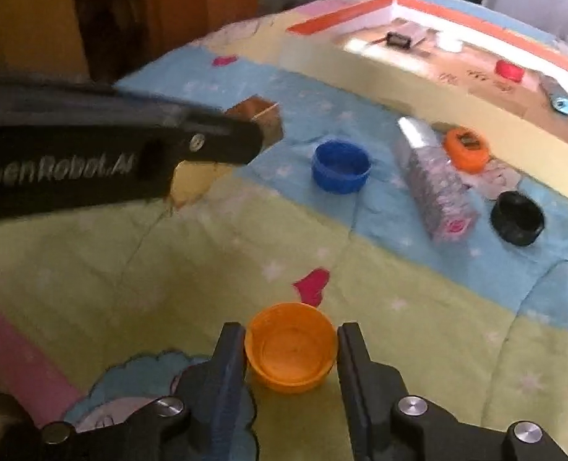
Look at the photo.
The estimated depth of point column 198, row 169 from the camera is 14 cm.
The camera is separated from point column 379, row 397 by 8 cm.
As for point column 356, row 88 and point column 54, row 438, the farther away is point column 356, row 88.
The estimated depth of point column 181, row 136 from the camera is 8 cm.
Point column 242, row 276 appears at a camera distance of 16 cm.
